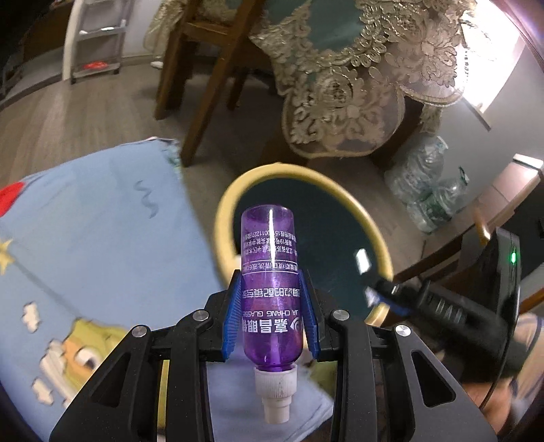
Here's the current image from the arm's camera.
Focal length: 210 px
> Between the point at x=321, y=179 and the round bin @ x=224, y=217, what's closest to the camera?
The round bin @ x=224, y=217
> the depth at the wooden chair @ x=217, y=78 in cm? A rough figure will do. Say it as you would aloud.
Thirty-eight centimetres
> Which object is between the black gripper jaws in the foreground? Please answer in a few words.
A purple bottle
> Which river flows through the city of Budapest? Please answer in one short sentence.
The Danube flows through Budapest.
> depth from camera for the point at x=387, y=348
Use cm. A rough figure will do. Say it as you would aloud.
Six centimetres
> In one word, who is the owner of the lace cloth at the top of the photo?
Unknown
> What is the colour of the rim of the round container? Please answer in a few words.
Yellow
